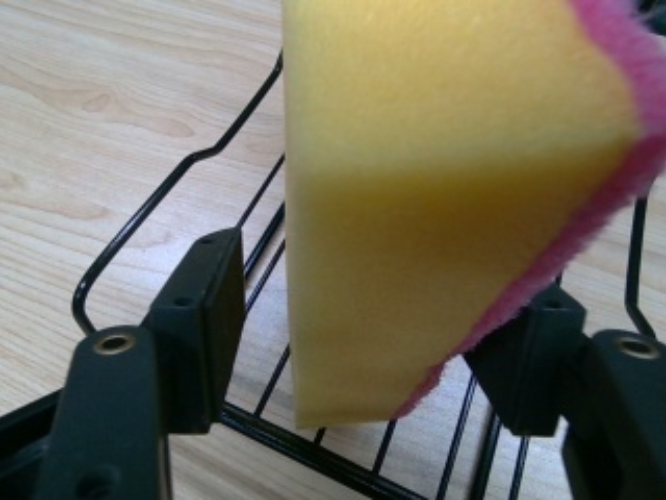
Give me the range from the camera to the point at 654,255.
The point at 654,255 sits about 200 millimeters away.
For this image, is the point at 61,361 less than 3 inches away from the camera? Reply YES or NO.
NO
